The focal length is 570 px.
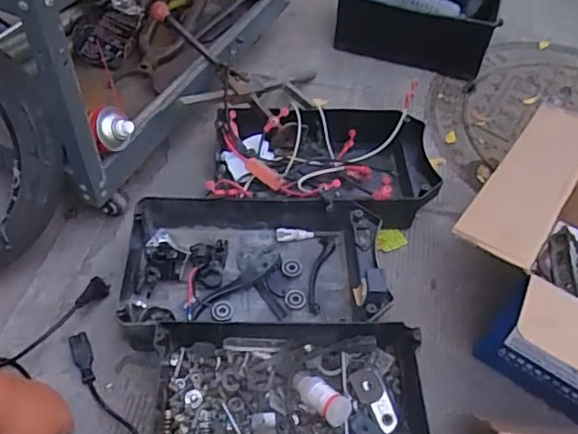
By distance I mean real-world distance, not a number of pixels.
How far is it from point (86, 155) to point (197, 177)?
10.02 inches

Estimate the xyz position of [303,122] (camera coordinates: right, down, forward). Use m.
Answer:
(0.026, -0.167, 1.003)

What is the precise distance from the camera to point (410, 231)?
0.939 m

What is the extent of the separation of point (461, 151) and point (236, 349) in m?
0.601

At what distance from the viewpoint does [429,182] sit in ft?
2.980

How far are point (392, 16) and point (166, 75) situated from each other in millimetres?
502

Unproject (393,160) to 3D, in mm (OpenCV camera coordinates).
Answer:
(191, -102, 1032)

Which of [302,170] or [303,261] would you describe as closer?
[303,261]

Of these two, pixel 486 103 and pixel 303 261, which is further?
pixel 486 103

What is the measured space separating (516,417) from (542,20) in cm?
107.5

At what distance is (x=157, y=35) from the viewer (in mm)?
1110

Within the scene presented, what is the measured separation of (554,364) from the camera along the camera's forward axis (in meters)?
0.702

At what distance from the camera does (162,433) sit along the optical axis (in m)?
0.672

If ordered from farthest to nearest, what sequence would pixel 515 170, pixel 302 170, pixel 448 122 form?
pixel 448 122 → pixel 302 170 → pixel 515 170

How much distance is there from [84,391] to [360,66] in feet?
2.832

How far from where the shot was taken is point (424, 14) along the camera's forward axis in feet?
3.894

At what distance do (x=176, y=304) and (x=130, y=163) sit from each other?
0.230m

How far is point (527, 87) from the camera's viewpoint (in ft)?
4.069

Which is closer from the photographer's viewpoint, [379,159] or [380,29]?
[379,159]

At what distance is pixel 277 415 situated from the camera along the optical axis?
0.706 metres

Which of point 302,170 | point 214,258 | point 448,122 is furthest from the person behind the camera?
point 448,122

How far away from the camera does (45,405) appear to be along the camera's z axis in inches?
18.92

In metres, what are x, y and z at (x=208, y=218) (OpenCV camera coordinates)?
(-0.125, 0.002, 0.885)
